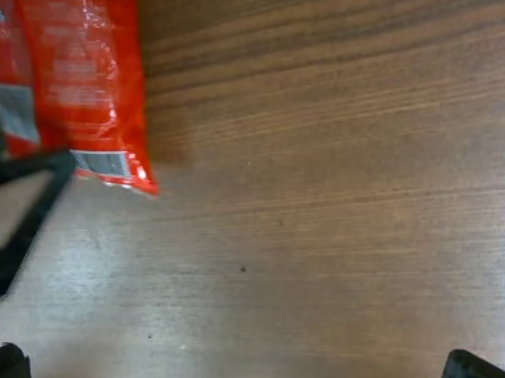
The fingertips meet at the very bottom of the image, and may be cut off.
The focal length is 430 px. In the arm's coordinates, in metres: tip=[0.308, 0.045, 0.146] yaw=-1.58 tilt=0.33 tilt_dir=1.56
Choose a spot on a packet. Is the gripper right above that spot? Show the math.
Packet: at (72, 66)
Where the gripper would land: (331, 163)
Gap right in the picture ≈ -0.131 m
Gap up in the picture ≈ 0.048 m
Picture right, in the arm's axes = (cos(yaw), sin(yaw)) = (cos(-1.58), sin(-1.58)) = (-0.009, -1.000)
Picture up, in the arm's axes = (-sin(yaw), cos(yaw)) = (1.000, -0.009)
Move = gap right * picture right + gap up * picture up = -0.131 * (-0.009, -1.000) + 0.048 * (1.000, -0.009) = (0.049, 0.131) m
New position = tip + move = (0.308, 0.045) + (0.049, 0.131) = (0.357, 0.176) m
Length of the move = sqrt(0.049^2 + 0.131^2) = 0.140 m
Lined up (within 0.02 m)? 0.140 >= 0.02, so no
